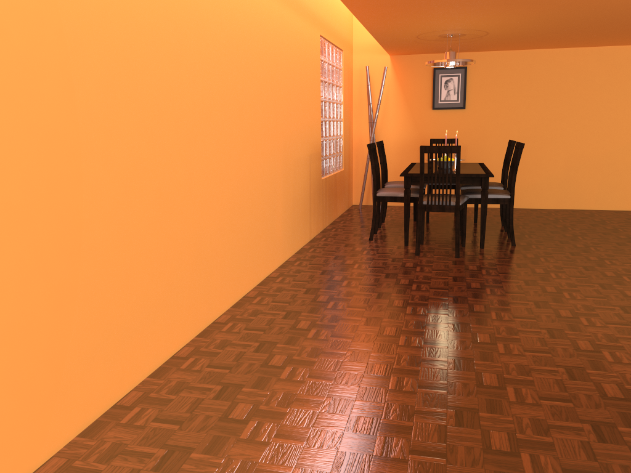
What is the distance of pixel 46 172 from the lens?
5.10 feet

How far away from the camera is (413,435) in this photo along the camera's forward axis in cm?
170

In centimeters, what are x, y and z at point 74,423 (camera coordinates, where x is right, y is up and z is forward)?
(-76, -59, 171)

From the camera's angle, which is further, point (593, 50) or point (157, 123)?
point (593, 50)

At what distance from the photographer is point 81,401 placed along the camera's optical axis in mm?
1743

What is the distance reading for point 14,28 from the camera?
1.42 meters

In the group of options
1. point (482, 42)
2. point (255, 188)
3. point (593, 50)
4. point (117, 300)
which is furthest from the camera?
point (593, 50)

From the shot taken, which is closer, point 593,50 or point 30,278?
point 30,278

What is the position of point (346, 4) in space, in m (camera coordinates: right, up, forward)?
(0.20, 1.50, 3.52)

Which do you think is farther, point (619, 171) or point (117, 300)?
point (619, 171)

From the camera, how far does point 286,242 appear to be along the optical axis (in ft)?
12.8

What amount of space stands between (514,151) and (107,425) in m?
3.73

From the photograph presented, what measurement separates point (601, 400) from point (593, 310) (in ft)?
3.34

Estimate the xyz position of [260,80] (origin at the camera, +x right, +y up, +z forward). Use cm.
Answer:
(-33, 93, 327)

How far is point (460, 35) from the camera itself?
4.83m

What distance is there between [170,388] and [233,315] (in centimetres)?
80

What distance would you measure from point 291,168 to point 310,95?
2.62ft

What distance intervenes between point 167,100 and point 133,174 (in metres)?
0.40

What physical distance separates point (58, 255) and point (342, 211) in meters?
4.53

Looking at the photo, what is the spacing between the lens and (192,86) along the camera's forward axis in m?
2.41

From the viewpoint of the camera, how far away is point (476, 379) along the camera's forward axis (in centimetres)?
207

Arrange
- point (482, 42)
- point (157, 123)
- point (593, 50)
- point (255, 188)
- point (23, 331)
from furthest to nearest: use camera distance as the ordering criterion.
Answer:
point (593, 50) → point (482, 42) → point (255, 188) → point (157, 123) → point (23, 331)

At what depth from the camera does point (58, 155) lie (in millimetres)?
1602
